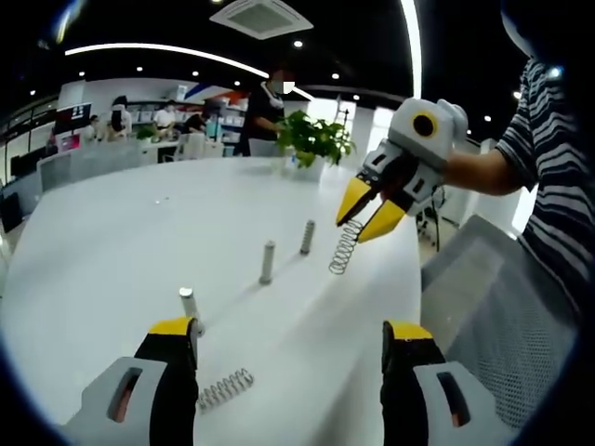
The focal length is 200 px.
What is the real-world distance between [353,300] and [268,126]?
142.0 cm

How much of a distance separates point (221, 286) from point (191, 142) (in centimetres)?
272.3

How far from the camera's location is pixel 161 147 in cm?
215.5

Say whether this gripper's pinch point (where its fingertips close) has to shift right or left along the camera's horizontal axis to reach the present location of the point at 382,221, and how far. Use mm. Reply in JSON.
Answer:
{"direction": "right", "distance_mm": 69}

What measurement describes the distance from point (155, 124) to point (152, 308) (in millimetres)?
4215

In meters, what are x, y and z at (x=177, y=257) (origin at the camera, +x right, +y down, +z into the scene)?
(-0.170, 0.040, 0.248)

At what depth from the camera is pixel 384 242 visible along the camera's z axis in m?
0.418

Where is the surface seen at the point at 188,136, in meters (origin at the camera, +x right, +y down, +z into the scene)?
(-1.442, -1.278, 2.176)

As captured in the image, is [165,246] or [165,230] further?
[165,230]

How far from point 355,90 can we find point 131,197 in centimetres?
508.1

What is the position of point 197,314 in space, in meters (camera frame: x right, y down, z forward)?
(-0.085, 0.074, 0.147)

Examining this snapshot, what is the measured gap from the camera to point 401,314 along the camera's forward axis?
0.221 m

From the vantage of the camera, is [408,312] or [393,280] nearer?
[408,312]

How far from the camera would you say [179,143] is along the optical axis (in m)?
2.228

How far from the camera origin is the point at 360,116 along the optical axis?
13.890ft

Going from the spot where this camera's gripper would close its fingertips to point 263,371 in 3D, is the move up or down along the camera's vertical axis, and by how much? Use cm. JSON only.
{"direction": "down", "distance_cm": 6.3}

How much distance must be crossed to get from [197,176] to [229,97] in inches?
194.58

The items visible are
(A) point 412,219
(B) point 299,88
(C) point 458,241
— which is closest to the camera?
(C) point 458,241

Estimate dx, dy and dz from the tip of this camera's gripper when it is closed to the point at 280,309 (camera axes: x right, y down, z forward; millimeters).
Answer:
(-20, 30, 93)

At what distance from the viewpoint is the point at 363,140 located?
171.62 inches

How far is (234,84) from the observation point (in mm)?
4022

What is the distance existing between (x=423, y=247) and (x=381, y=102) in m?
3.772

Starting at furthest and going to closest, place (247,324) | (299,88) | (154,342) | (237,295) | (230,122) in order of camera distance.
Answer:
(299,88), (230,122), (237,295), (247,324), (154,342)

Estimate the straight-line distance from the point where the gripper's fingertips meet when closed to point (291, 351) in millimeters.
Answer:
73

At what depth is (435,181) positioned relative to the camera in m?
0.167

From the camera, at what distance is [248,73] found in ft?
12.412

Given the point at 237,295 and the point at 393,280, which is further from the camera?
the point at 393,280
